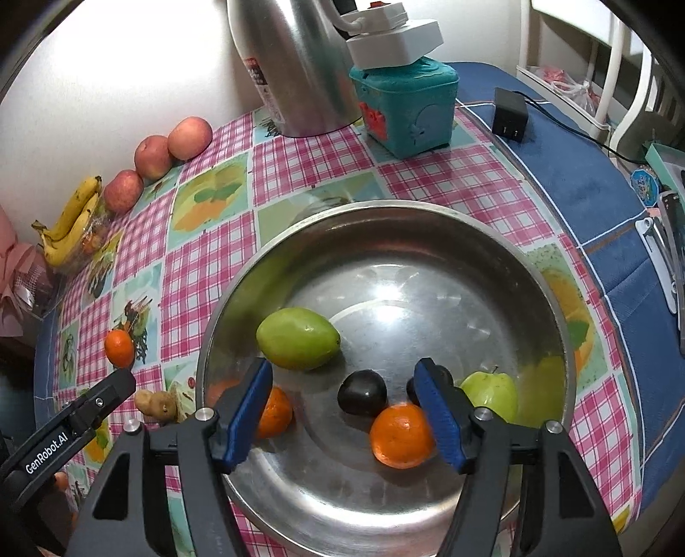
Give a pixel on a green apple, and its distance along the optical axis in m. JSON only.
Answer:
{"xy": [493, 397], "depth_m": 0.106}

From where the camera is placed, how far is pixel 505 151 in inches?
7.94

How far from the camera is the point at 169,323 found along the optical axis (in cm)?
21.2

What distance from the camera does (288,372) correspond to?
0.561 ft

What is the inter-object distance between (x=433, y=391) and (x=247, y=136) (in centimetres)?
37.5

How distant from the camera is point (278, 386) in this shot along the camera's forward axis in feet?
0.555

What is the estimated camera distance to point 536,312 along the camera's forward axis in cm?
12.6

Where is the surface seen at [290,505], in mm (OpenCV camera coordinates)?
(-33, 134, 125)

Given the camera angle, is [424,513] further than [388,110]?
No

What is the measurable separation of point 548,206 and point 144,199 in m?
0.543

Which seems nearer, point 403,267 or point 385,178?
point 403,267

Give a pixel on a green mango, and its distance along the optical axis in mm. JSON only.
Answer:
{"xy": [297, 338], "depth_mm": 141}

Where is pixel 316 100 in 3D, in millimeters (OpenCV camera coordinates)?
(-27, -208, 225)

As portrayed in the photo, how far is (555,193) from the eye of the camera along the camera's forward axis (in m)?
0.173

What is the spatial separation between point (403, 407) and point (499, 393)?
0.050 metres

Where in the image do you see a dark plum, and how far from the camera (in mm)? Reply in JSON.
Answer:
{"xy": [361, 391], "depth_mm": 135}

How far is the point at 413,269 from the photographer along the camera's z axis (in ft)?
0.579

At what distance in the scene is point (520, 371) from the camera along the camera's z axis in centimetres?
13.1

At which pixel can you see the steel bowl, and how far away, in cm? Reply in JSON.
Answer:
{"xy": [385, 210], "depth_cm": 16.5}

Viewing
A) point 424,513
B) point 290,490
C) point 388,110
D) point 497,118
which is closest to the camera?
point 424,513

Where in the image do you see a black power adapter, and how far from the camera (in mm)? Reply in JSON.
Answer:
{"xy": [510, 113], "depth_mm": 178}

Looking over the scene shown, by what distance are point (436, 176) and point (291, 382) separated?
0.205 m
